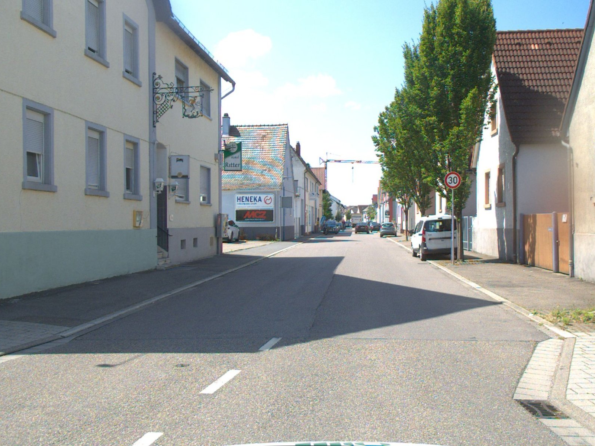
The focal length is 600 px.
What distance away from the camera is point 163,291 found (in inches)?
553

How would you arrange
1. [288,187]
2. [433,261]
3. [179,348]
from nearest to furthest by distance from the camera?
[179,348], [433,261], [288,187]

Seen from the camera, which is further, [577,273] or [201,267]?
[201,267]

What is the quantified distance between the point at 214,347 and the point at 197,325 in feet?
6.04

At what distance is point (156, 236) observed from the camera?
19.8 m

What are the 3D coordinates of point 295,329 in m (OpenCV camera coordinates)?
(-0.02, 1.48, 8.81)

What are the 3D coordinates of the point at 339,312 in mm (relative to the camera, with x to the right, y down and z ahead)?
(721, 1459, 10292)

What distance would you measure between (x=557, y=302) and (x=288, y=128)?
137 ft

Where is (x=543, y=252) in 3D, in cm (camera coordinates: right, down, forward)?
(791, 89, 1914)

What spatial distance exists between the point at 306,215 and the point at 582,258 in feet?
177

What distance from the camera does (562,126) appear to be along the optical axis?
1638 centimetres

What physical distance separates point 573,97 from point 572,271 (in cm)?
443

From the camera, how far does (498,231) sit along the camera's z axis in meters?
24.3

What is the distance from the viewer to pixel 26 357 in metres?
7.51

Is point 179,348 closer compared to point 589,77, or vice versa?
point 179,348

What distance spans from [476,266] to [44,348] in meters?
15.2

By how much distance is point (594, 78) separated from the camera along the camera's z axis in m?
14.6

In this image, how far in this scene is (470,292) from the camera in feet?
43.8

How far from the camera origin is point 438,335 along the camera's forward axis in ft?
27.3

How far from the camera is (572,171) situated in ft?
52.4

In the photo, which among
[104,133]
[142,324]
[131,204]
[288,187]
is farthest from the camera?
[288,187]

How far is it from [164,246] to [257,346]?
1416cm

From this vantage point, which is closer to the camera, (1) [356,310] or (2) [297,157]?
(1) [356,310]
